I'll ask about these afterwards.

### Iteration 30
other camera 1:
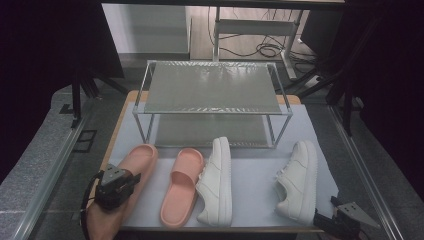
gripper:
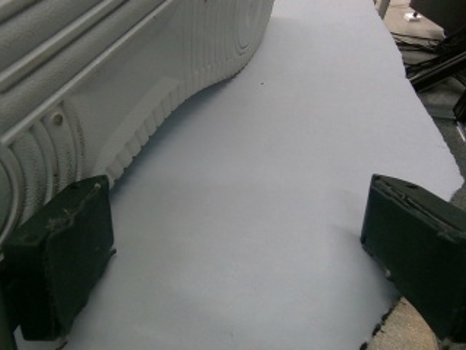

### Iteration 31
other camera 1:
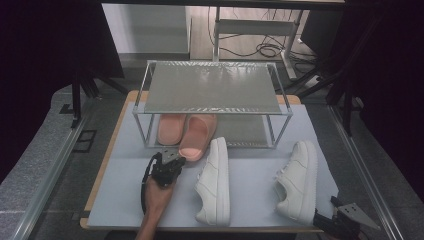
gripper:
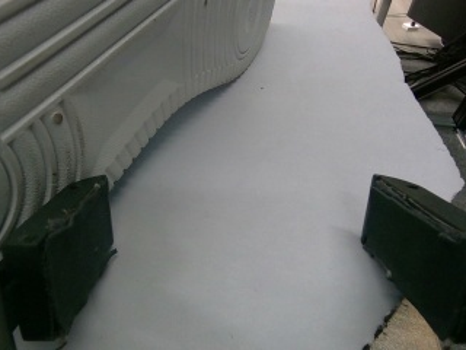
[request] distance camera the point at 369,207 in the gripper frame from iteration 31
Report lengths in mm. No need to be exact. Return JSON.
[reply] {"result_mm": 91}
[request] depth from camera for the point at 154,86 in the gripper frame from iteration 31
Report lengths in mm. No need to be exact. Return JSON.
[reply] {"result_mm": 108}
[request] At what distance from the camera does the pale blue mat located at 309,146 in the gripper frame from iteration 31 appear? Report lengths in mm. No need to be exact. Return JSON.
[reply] {"result_mm": 139}
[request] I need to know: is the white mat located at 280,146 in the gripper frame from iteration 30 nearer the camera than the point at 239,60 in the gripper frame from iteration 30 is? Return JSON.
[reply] {"result": true}
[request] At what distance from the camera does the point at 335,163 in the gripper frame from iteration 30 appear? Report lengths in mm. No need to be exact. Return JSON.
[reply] {"result_mm": 131}
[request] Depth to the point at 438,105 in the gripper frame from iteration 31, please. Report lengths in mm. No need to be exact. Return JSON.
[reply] {"result_mm": 1328}
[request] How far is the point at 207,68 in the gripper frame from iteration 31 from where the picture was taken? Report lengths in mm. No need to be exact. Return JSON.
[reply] {"result_mm": 139}
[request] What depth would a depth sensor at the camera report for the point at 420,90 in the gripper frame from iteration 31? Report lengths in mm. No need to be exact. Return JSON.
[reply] {"result_mm": 1251}
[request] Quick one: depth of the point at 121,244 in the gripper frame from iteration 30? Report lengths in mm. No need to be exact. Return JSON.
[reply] {"result_mm": 100}
